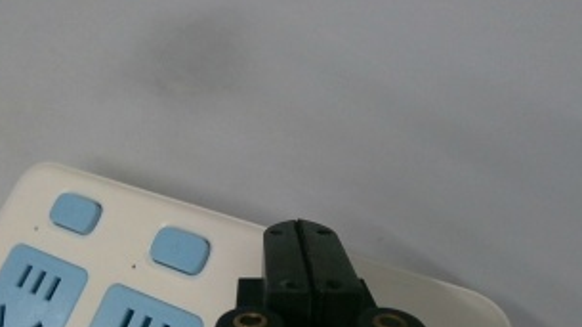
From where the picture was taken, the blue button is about 0.126 m away.
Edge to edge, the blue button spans 0.012 m.
